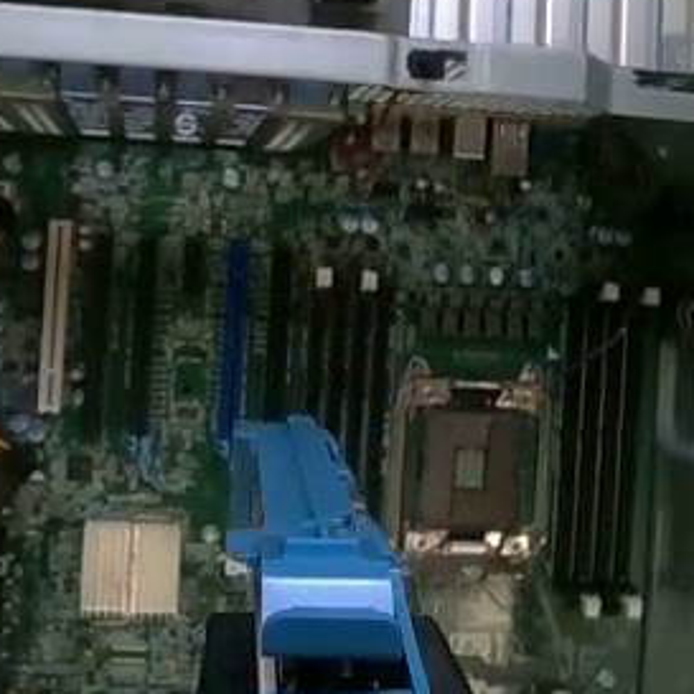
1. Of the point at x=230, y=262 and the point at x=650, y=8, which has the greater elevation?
The point at x=230, y=262 is higher.
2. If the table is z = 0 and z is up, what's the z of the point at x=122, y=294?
It's 2.2 centimetres up.
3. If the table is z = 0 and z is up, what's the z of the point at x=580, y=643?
It's 2.2 centimetres up.
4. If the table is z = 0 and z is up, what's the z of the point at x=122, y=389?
Its height is 2.1 centimetres.
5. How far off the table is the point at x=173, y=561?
It's 2.8 centimetres up.
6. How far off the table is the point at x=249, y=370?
It's 2.2 centimetres up.
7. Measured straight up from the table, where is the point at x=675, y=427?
Its height is 3.1 centimetres.
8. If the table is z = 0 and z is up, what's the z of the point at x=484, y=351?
It's 2.1 centimetres up.
